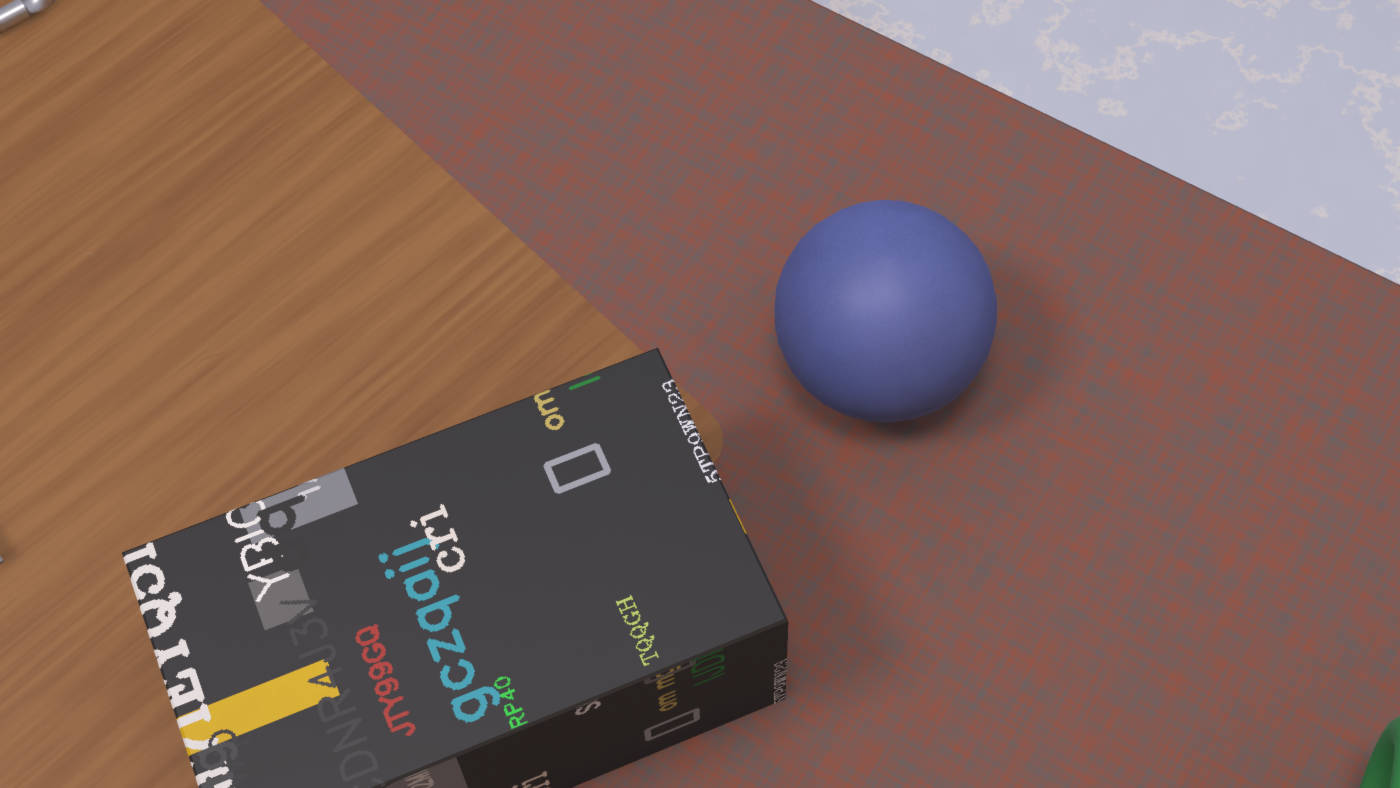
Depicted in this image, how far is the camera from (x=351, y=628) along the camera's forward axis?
580 mm

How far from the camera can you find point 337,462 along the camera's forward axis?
672 millimetres

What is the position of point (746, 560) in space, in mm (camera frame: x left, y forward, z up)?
(-13, 586, -45)

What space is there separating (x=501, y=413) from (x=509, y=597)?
0.055 meters

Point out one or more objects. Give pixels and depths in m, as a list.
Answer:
- box (472,604): 0.582 m

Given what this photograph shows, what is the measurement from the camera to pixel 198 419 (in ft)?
2.232

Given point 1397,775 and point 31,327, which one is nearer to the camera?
point 1397,775

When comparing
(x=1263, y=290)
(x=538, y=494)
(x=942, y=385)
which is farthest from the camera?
(x=1263, y=290)

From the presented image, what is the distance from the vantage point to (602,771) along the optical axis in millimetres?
621

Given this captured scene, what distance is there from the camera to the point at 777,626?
579 millimetres

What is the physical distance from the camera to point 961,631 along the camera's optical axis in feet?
2.108

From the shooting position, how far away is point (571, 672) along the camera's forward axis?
573 millimetres

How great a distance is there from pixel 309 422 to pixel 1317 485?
1.017ft

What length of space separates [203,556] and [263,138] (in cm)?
19.0

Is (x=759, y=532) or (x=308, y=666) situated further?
(x=759, y=532)

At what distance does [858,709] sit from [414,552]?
0.139 meters

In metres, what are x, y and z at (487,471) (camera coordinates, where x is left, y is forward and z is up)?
(0.058, 0.600, -0.021)

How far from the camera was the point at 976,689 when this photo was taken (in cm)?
63.4
